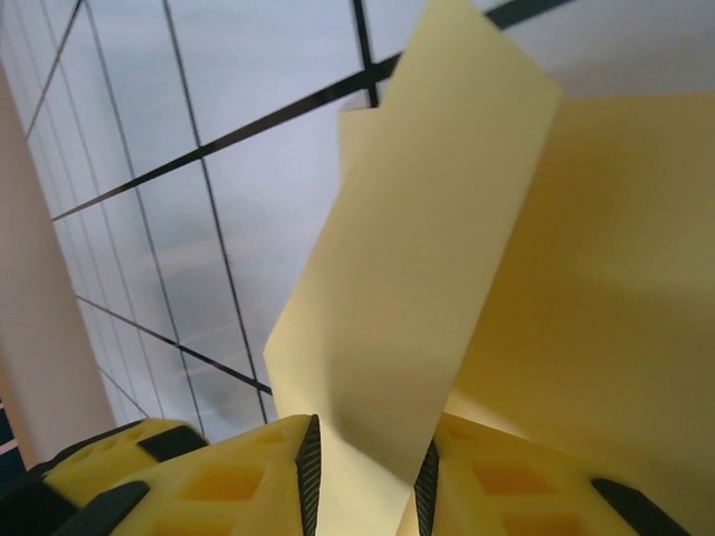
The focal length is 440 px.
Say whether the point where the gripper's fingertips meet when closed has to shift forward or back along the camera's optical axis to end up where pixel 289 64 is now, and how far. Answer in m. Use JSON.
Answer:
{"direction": "forward", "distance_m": 0.024}

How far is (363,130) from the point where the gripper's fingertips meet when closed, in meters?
0.068

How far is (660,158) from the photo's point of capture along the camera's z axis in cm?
6.2

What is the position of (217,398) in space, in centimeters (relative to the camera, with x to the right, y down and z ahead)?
(-7.6, 6.8, 24.0)

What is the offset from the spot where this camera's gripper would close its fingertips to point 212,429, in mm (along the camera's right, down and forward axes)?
(-89, 60, 171)

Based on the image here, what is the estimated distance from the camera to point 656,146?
0.062 meters

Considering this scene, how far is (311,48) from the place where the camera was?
10.9 centimetres

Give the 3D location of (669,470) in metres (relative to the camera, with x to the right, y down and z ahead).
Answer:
(0.051, 0.032, 0.071)

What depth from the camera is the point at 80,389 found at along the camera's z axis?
61.7 centimetres

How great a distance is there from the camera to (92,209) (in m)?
0.360

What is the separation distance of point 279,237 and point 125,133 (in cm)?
15.2

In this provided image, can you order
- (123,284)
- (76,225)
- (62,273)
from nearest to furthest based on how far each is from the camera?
(123,284), (76,225), (62,273)

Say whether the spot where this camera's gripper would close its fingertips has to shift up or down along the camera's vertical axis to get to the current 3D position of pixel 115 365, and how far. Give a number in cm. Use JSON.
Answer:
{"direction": "down", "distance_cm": 6.8}

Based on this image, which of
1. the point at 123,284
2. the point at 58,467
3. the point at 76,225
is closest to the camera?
the point at 58,467

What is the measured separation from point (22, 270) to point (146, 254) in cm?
43.1

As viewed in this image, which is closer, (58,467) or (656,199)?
(656,199)

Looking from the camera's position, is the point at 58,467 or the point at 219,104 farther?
the point at 58,467

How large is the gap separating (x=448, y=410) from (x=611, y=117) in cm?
7.0

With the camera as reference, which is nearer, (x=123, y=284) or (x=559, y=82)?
(x=559, y=82)

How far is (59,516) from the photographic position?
17.2 centimetres

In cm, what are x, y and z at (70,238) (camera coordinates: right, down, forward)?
(-31.6, -3.8, 48.2)

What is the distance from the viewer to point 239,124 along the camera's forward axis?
145mm

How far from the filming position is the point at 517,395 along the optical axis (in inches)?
3.49

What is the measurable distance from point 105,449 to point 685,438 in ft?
0.647

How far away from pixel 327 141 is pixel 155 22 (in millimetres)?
114

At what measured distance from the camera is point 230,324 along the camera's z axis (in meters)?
0.198

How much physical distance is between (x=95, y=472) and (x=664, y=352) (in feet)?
0.644
